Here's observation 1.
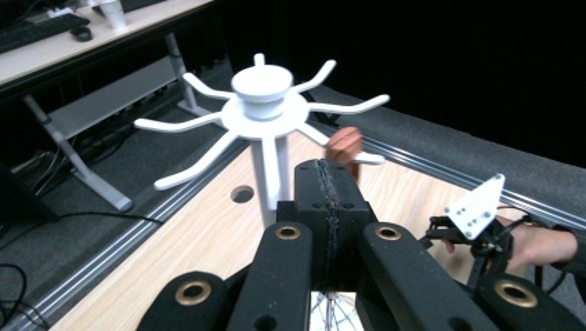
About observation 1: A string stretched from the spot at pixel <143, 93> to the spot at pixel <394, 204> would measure 1.65m.
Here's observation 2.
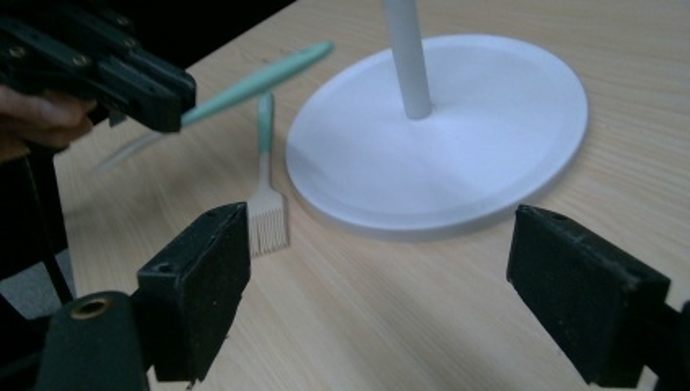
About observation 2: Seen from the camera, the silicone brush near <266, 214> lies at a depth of 0.23m.
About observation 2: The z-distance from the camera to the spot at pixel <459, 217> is 0.19m.
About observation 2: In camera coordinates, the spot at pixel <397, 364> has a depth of 0.16m.
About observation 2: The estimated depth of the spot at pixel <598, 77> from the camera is 0.24m.
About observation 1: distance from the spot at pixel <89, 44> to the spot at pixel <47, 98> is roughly 0.77m
